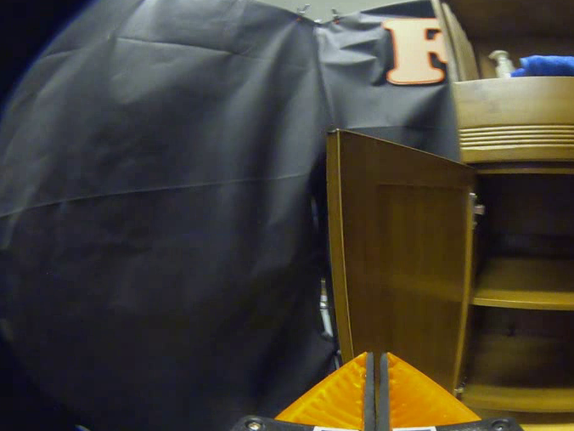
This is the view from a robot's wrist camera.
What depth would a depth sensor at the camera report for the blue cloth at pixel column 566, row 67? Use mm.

171

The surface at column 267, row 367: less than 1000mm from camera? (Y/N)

Y.

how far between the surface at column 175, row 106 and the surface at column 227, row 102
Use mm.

121

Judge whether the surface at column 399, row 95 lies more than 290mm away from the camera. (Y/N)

Y.

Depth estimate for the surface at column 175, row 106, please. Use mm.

471

